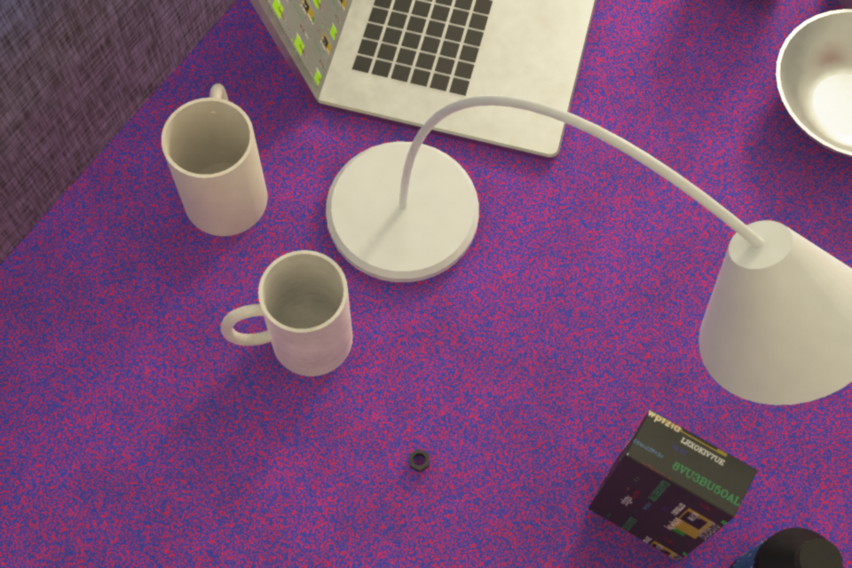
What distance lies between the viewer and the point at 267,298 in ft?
3.148

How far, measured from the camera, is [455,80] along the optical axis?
1117 millimetres

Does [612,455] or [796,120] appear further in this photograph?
[796,120]

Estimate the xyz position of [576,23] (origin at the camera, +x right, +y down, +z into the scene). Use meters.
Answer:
(0.146, -0.253, 1.146)

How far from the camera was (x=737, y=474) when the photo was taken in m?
0.810

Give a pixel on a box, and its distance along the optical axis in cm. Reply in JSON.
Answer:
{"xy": [672, 487], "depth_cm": 81.7}

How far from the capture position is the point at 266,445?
990 mm

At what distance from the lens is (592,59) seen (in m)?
1.145

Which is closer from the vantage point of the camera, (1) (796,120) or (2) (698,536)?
(2) (698,536)

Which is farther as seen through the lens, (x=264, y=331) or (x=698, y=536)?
(x=264, y=331)

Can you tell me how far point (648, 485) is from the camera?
2.756ft

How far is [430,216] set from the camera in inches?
41.56

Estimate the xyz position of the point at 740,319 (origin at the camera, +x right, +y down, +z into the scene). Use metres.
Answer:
(0.203, 0.023, 0.761)

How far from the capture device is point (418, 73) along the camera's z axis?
111.9 centimetres

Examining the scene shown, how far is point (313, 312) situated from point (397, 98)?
0.226 m

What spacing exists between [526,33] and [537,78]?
0.052 m

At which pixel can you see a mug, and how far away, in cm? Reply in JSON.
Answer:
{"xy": [301, 304], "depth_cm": 103.5}

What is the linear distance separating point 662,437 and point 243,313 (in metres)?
0.340

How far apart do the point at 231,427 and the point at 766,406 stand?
17.94 inches
